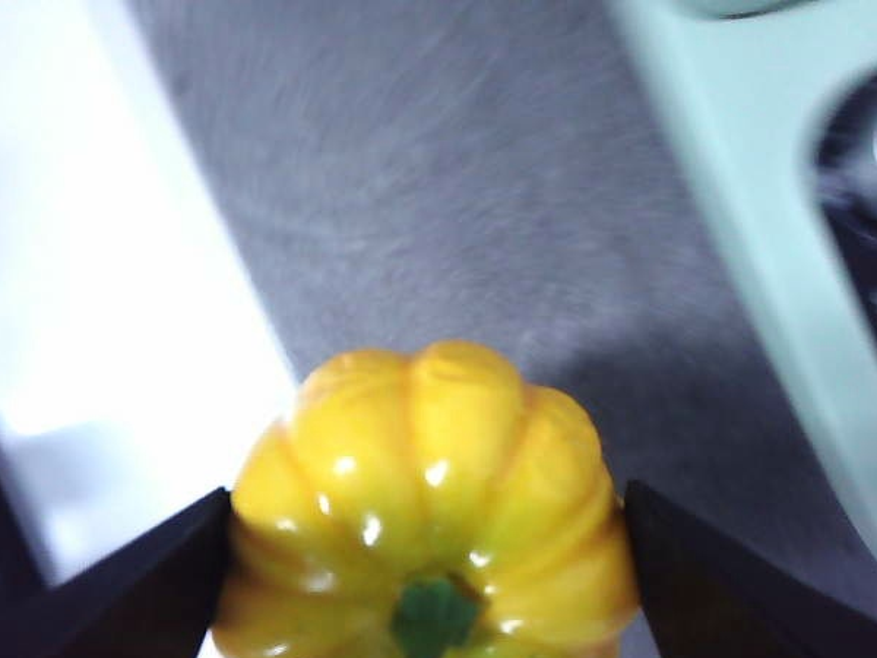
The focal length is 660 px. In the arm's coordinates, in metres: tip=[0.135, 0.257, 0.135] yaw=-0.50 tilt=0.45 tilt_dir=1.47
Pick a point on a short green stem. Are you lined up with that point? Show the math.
Short green stem: pixel (428, 622)
Going straight down, the gripper lands at: (432, 506)
Offset right in the picture ≈ 0.004 m
Offset up in the picture ≈ -0.013 m
Picture right, in the arm's axes = (cos(yaw), sin(yaw)) = (cos(-0.50), sin(-0.50)) = (0.878, -0.479)
Picture up, in the arm's axes = (-sin(yaw), cos(yaw)) = (0.479, 0.878)
Move = offset right * picture right + offset up * picture up = 0.004 * (0.878, -0.479) + (-0.013) * (0.479, 0.878) = (-0.003, -0.013) m
New position = tip + move = (0.135, 0.257) + (-0.003, -0.013) = (0.132, 0.244) m
Length of the move = sqrt((-0.003)^2 + (-0.013)^2) = 0.013 m
Lined up (within 0.02 m)? 0.013 < 0.02, so yes
